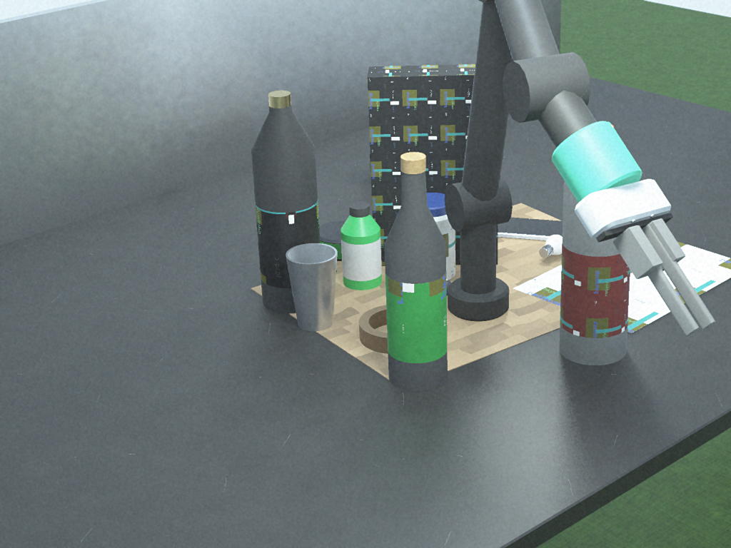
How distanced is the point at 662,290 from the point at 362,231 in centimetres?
66.0

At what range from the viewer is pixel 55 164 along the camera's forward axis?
7.322 ft

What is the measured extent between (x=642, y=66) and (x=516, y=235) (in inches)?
164.36

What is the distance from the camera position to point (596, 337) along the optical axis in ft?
5.768

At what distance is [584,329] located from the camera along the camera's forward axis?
175.8cm

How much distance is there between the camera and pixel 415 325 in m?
1.690

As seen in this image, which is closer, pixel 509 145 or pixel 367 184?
pixel 367 184

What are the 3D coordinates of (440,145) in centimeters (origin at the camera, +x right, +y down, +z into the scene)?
(11.0, -18.7, 199.2)

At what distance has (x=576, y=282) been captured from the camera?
1.738 meters

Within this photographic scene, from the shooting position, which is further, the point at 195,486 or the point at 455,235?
the point at 455,235

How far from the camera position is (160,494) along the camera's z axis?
1541mm

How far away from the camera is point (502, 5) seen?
5.169 ft

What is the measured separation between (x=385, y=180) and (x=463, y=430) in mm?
506

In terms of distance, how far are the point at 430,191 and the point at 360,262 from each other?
0.501 feet

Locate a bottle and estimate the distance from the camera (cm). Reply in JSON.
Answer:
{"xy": [283, 198], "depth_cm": 186.8}

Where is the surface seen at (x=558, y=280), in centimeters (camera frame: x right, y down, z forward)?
(28.4, 1.0, 200.9)

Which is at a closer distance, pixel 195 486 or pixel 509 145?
pixel 195 486

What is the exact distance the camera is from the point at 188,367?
181.0cm
